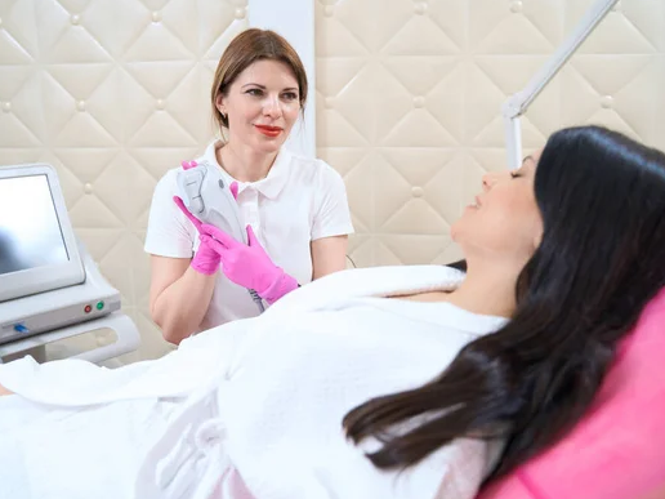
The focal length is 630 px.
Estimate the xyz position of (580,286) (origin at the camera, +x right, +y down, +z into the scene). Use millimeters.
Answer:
(354, 53, 912)

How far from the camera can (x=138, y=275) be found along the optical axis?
237 centimetres

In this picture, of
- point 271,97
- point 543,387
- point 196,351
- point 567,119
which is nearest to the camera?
point 543,387

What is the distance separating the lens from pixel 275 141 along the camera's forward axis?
1.70m

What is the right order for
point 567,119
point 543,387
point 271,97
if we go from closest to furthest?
point 543,387, point 271,97, point 567,119

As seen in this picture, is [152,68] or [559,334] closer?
[559,334]

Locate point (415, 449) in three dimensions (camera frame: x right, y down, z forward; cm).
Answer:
(11, 26, 82)

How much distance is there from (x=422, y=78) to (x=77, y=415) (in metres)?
1.54

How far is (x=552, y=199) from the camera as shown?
0.98m

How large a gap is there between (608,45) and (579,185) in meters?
1.30

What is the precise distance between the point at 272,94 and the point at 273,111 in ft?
0.16

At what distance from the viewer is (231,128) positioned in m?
1.73

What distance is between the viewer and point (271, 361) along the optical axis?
1.01 metres

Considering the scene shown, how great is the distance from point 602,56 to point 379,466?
1.69m

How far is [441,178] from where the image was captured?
217 cm

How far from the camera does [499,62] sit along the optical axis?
6.81ft

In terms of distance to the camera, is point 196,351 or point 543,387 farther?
point 196,351

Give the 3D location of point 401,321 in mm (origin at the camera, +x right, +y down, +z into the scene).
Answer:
(112, 118, 1034)

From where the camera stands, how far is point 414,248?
2233 millimetres

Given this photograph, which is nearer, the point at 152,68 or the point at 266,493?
the point at 266,493

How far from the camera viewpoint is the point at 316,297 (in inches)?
44.4

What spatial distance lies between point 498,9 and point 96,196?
1567mm

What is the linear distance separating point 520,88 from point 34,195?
1.53m
